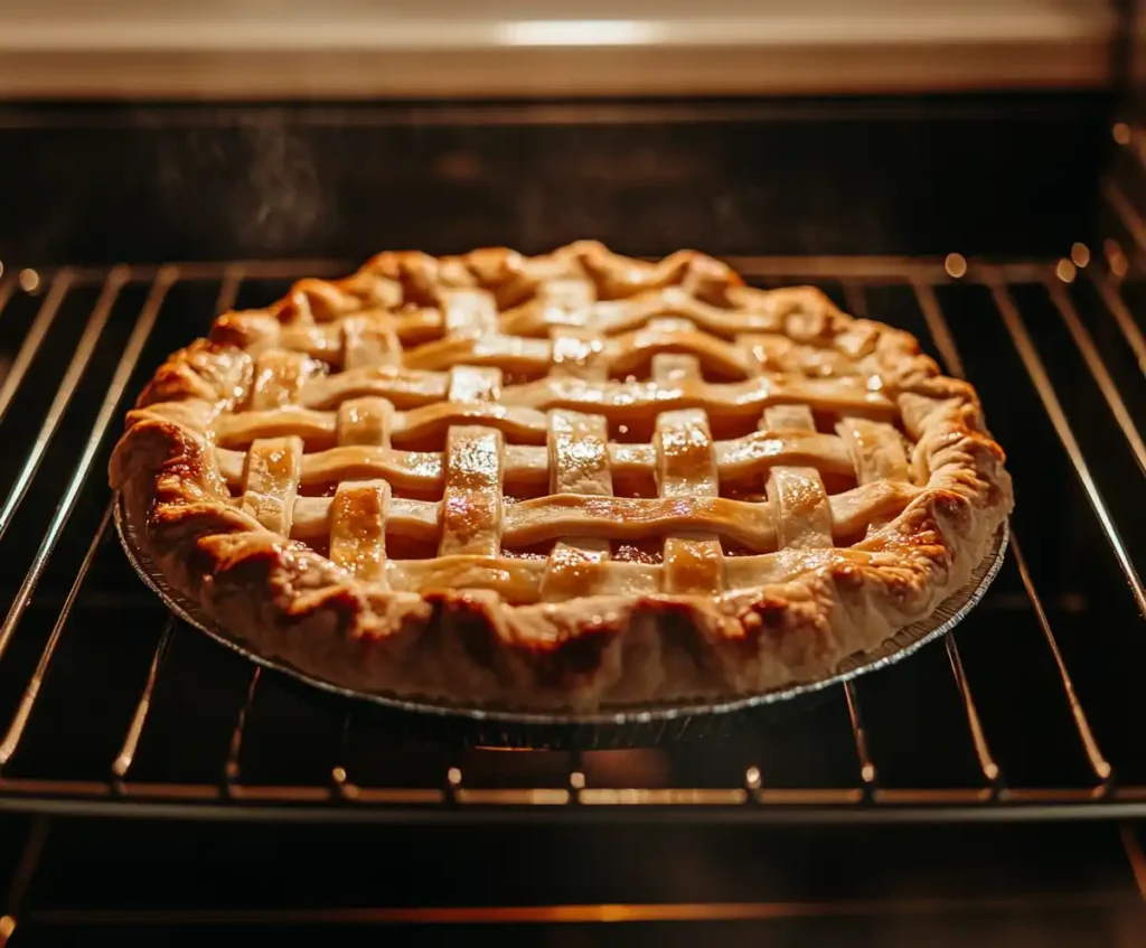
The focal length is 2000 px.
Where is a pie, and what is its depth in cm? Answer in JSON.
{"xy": [557, 482], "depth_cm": 56.0}
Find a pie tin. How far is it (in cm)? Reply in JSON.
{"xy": [589, 724], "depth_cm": 49.2}
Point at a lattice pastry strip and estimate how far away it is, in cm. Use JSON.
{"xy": [686, 476], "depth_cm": 56.4}
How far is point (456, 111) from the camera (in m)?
0.670
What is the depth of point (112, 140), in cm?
67.1
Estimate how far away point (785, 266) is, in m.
0.714
